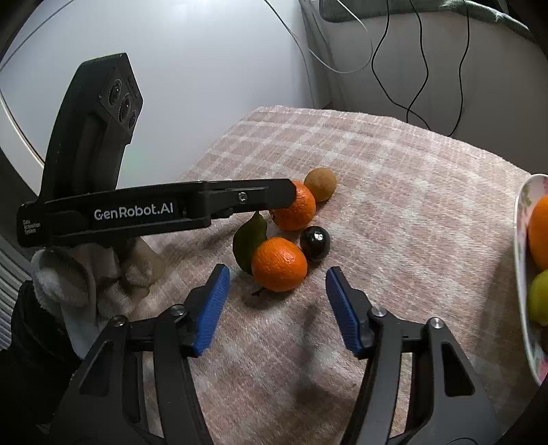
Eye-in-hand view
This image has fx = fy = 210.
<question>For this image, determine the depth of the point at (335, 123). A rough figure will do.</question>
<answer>~24cm</answer>
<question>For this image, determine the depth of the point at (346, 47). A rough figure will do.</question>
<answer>~37cm</answer>
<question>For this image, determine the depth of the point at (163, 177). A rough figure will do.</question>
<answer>~31cm</answer>
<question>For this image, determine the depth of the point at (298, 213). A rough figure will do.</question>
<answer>~15cm</answer>
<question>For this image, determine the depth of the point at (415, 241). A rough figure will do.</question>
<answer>~13cm</answer>
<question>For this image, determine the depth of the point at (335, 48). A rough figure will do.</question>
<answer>~39cm</answer>
